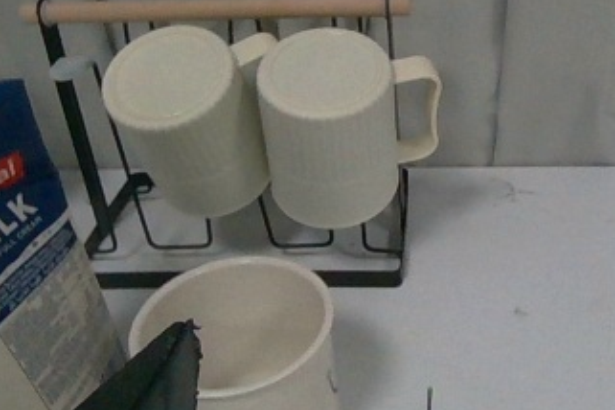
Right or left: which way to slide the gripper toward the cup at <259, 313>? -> left
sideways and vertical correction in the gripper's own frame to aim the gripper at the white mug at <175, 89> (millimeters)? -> left: 142mm and down: 109mm
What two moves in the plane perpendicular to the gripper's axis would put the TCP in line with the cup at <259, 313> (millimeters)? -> left: 92mm and down: 207mm
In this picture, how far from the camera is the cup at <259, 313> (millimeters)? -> around 407mm
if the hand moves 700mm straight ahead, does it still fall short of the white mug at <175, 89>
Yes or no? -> no
